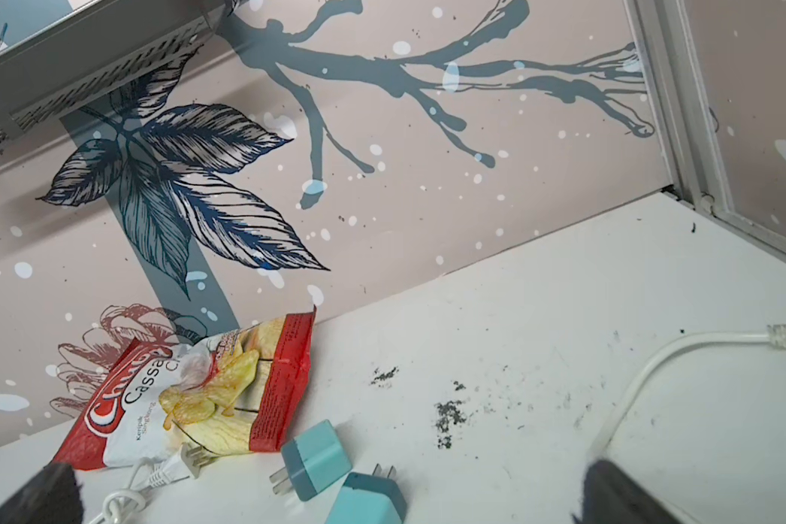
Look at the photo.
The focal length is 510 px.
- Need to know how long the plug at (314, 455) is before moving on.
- 2.5 in
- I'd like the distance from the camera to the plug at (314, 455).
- 15.3 in
